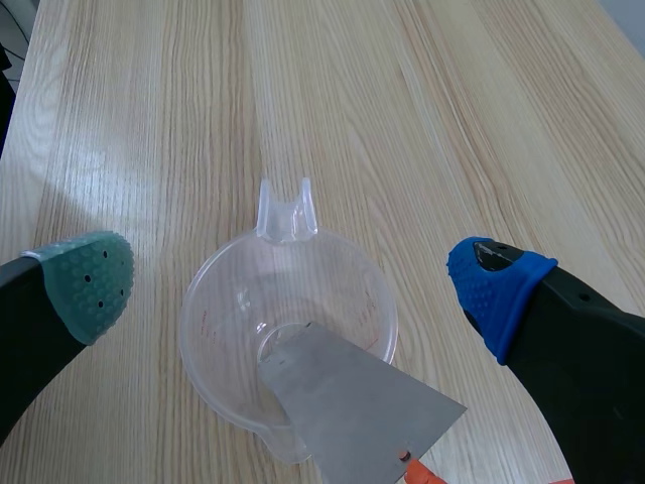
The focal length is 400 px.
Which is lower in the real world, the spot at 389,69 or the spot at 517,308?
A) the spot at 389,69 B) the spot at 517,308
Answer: A
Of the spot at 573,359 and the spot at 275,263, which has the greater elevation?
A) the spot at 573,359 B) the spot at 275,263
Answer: A
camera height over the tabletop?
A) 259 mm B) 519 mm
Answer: A
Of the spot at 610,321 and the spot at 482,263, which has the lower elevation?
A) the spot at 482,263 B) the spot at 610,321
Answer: A
